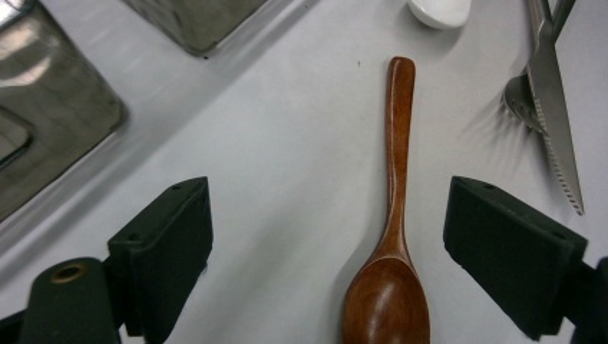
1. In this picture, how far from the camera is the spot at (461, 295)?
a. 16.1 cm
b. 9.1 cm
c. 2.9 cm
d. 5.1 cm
a
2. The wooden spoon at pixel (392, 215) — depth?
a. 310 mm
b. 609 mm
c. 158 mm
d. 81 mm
c
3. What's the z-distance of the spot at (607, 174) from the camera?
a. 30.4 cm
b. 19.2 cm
b
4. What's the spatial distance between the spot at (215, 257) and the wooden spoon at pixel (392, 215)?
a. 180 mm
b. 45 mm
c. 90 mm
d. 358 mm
c
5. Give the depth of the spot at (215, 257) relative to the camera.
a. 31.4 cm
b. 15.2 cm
b
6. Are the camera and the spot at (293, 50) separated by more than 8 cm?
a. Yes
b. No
a
